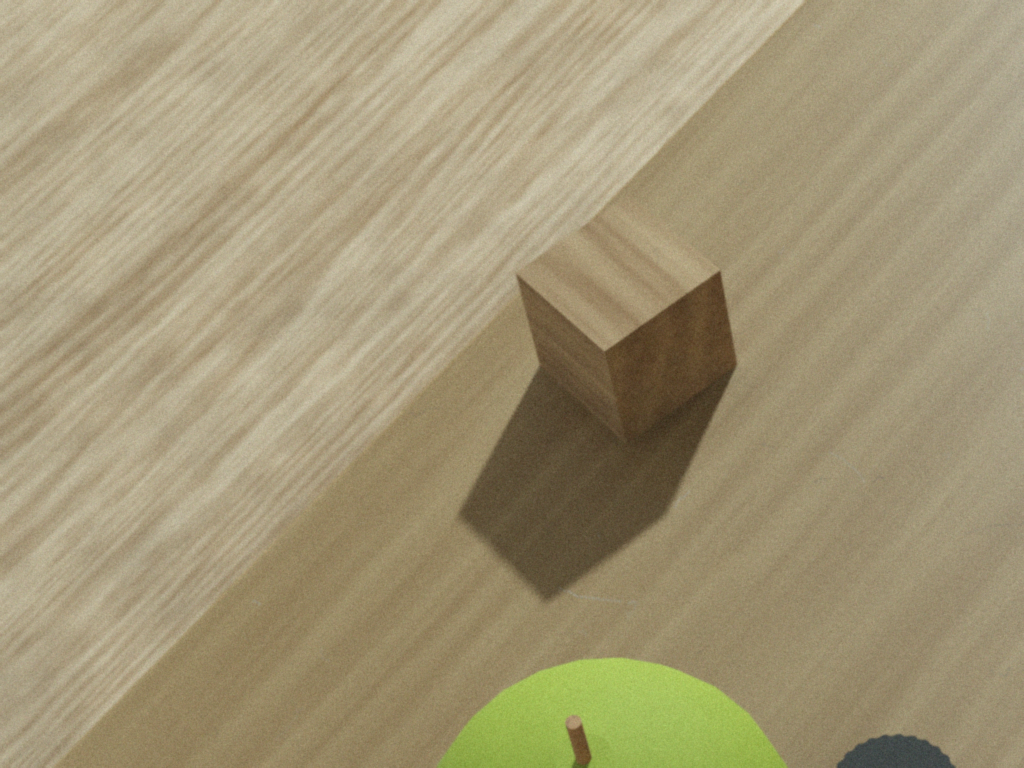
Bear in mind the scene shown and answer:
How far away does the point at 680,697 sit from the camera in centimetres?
44.0

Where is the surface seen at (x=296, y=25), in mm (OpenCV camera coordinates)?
(-141, -235, 1847)

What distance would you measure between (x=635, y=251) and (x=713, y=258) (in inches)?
1.47

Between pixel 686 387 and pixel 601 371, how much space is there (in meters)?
0.022

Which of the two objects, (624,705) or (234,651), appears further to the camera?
(234,651)

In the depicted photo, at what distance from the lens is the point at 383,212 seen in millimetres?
1724

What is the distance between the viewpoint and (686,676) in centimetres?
44.9

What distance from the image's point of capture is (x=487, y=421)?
0.552 m

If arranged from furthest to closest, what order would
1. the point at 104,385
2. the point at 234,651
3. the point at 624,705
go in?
the point at 104,385 → the point at 234,651 → the point at 624,705

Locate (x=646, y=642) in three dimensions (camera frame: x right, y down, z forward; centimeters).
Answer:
(2.4, 4.7, 51.2)

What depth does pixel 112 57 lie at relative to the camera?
185.9 centimetres

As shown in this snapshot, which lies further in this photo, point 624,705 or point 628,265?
point 628,265

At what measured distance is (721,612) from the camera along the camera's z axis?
20.21 inches

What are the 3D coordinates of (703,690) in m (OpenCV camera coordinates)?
(0.030, 0.049, 0.446)

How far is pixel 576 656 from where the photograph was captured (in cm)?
51.3

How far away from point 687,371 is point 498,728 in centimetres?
12.0

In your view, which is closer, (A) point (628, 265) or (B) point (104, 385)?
(A) point (628, 265)

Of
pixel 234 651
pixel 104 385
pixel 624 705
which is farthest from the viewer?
pixel 104 385

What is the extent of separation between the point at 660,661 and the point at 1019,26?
0.565 feet

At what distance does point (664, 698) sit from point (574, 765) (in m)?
0.019

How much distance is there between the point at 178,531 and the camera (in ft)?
5.225

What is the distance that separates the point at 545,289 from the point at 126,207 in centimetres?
126.2

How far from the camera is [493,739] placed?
44.0cm
